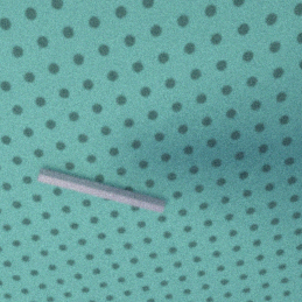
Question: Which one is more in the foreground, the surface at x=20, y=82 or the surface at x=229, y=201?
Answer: the surface at x=20, y=82

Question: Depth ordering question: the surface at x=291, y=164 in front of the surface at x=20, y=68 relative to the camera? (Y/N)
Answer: N

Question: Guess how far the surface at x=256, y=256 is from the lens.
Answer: 10.6 in

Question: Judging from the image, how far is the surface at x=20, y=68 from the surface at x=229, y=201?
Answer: 5.5 in

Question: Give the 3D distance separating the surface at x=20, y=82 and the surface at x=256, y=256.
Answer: 7.2 in

